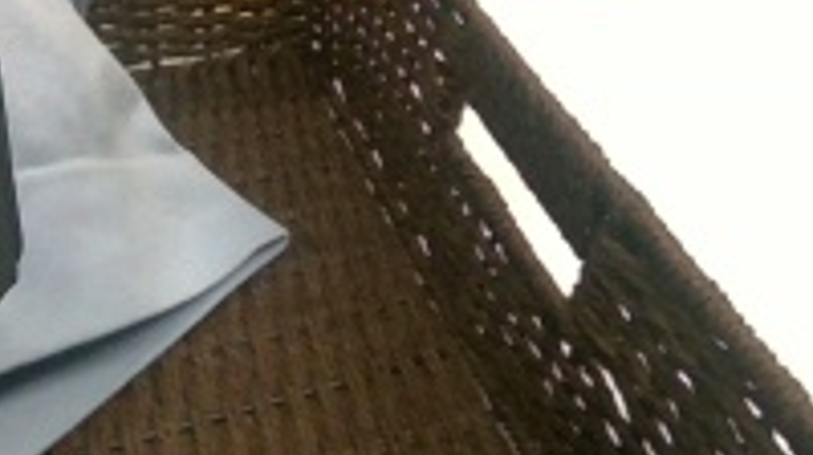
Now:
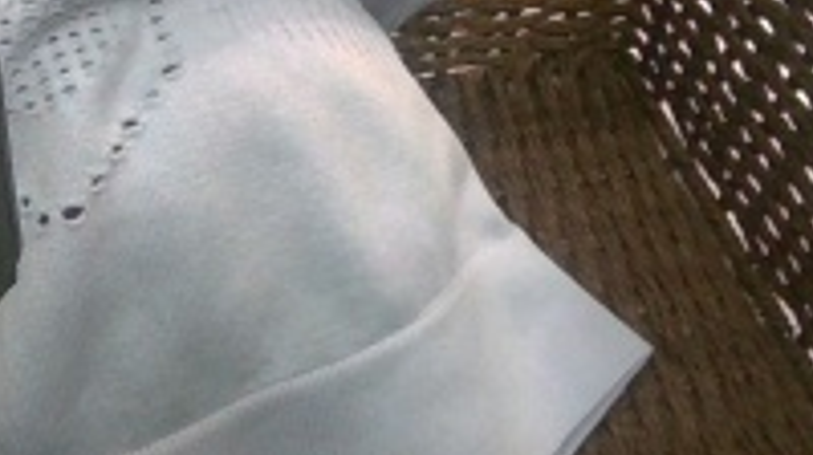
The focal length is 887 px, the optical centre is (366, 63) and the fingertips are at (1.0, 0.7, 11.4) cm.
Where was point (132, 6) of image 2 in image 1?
out of view
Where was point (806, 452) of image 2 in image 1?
[403, 301]
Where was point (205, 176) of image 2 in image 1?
out of view
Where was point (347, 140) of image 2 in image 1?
out of view
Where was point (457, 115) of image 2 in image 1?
[165, 92]
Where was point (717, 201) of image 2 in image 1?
[366, 143]
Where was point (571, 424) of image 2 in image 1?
[213, 278]
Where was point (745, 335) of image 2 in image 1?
[372, 229]
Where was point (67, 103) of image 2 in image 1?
out of view
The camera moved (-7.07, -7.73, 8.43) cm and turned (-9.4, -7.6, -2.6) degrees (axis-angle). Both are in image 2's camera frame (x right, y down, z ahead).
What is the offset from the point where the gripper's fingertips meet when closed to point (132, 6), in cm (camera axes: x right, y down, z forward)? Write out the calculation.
In image 1: out of view, so can't triangulate
Estimated depth ≈ 17.1 cm
Right of the camera = (x - centre x) × depth / focal length = (132 - 366) × 17.1 / 887 = -4.5 cm
Down from the camera = (y - centre y) × depth / focal length = (6 - 63) × 17.1 / 887 = -1.1 cm
Offset = (right, down, depth) - fingertips = (-4.5, -1.1, 17.1) - (1.0, 0.7, 11.4) = (-5.5, -1.8, 5.7) cm
Between the fingers? no
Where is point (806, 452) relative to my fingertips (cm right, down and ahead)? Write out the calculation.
In image 1: (403, 301)
Lens distortion: small
Without the rotation = (403, 301) rotated by (9.4, 7.6, 2.6) degrees = (512, 156)
Parallax in y = 156 - 452 = -296 px
Pixels from centre = 156 - 63 = 93 px
Depth = (focal length × move down - pixels from centre × move ahead) / parallax = (887 × (-7.73) - 93 × 8.43) / (-296) = (-6856.51 - 783.99) / (-296) = -7640.5 / (-296) = 25.8 cm
Right of the camera ≈ 13.0 cm
Down from the camera ≈ 11.5 cm
Offset = (right, down, depth) - fingertips = (13.0, 11.5, 25.8) - (1.0, 0.7, 11.4) = (12.0, 10.8, 14.4) cm
Between the fingers? no
